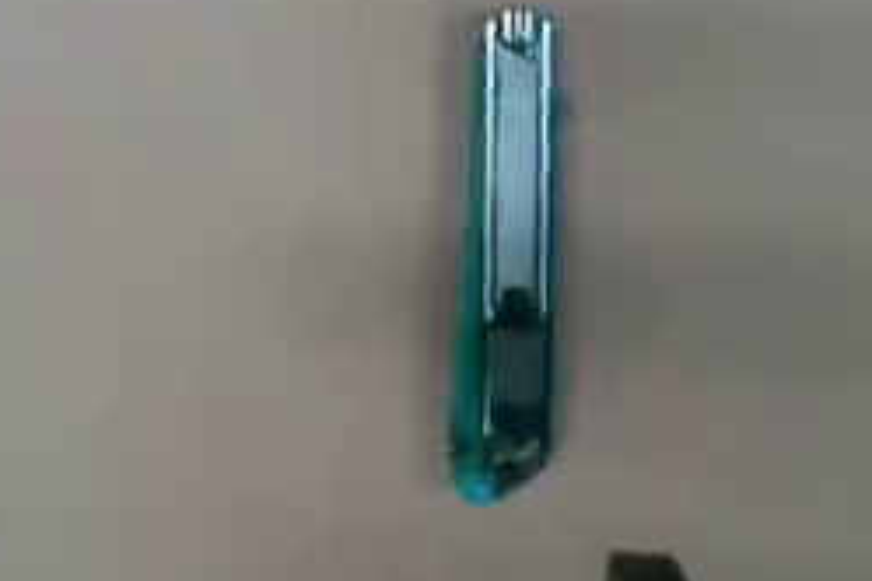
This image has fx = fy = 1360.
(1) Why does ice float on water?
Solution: Ice is less dense than liquid water because water expands as it freezes.
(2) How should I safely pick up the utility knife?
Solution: Keep the blade retracted and grip it by the body, away from the blade's opening.
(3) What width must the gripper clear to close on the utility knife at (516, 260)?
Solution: Probably around 31 mm.
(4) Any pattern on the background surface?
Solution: No, it looks plain
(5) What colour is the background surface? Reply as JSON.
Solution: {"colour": "grey"}
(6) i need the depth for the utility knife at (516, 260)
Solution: 457 mm or so.
